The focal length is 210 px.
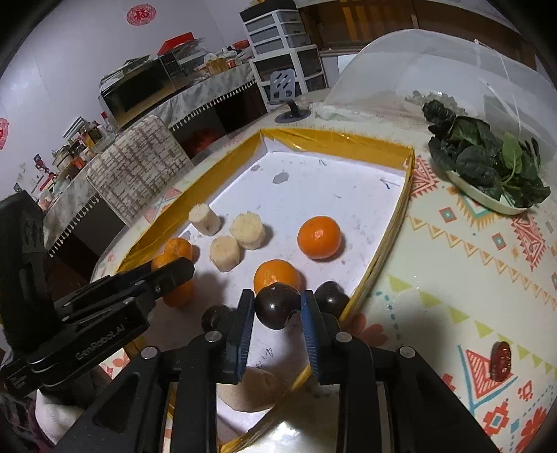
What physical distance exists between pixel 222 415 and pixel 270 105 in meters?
1.676

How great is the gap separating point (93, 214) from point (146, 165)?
2.757 ft

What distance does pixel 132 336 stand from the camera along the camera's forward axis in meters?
0.082

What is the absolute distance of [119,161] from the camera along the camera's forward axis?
648 millimetres

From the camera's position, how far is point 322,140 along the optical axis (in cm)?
25.4

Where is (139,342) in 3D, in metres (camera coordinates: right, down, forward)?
(-0.129, 0.096, 0.157)

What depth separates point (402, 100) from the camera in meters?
0.300

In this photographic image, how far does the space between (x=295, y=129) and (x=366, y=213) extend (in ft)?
0.526

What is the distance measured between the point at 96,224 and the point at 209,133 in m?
1.070

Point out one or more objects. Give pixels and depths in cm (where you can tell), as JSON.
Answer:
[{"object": "tray", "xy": [348, 139], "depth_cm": 22.9}, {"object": "dark plum", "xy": [277, 306], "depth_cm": 11.3}, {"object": "clear dome cover", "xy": [434, 70]}]

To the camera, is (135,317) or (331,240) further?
(331,240)

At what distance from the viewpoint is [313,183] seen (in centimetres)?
24.6

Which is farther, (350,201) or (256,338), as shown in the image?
(350,201)

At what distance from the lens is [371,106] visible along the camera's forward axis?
1.071ft

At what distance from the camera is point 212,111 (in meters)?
1.534

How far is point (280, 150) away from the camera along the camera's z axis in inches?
12.12

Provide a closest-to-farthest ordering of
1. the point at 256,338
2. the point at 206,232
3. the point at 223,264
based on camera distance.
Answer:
1. the point at 256,338
2. the point at 223,264
3. the point at 206,232

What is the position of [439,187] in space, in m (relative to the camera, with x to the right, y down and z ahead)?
(0.192, -0.062, 0.190)
